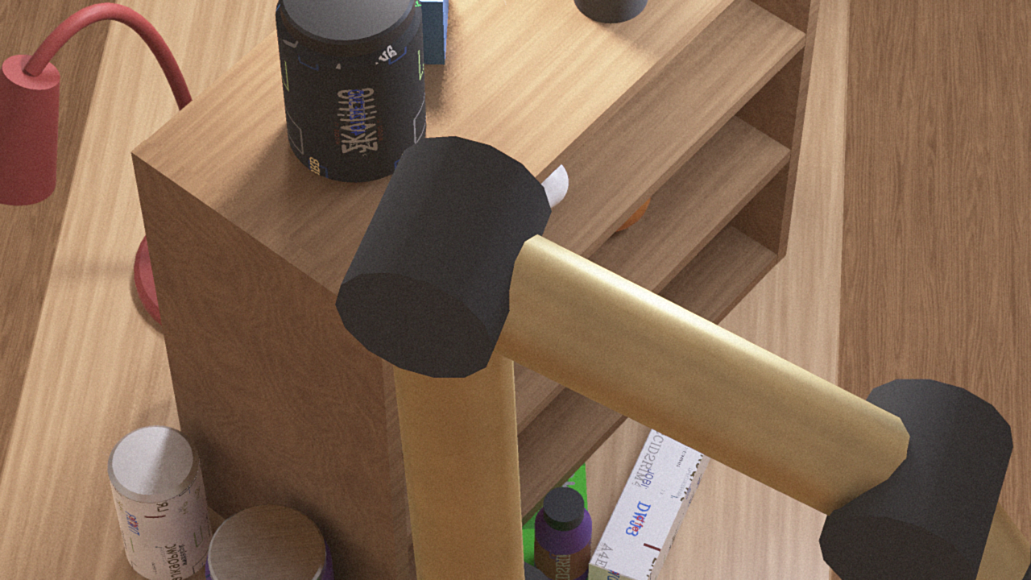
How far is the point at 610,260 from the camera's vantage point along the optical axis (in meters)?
2.058

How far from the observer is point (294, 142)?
1751 millimetres

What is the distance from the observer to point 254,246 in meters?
1.740

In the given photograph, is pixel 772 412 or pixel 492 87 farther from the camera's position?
pixel 492 87

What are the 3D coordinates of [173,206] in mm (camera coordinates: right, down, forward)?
(-221, -54, 1783)

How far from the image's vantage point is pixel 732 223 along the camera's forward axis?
2243 millimetres

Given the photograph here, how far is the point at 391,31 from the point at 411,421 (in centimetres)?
24.3

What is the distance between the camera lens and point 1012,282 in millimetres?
3339

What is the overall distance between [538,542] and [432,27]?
17.06 inches

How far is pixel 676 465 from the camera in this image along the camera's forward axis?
6.830 feet

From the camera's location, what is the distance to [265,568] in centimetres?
192.3

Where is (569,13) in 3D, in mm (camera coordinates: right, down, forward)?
(36, -185, 1843)

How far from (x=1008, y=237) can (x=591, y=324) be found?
1981 mm

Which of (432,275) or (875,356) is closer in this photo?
(432,275)

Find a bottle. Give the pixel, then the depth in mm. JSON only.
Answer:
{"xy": [563, 536], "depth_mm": 2005}

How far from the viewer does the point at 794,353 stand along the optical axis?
7.182ft

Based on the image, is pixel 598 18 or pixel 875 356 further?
pixel 875 356

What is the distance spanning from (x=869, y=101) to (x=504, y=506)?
6.375ft
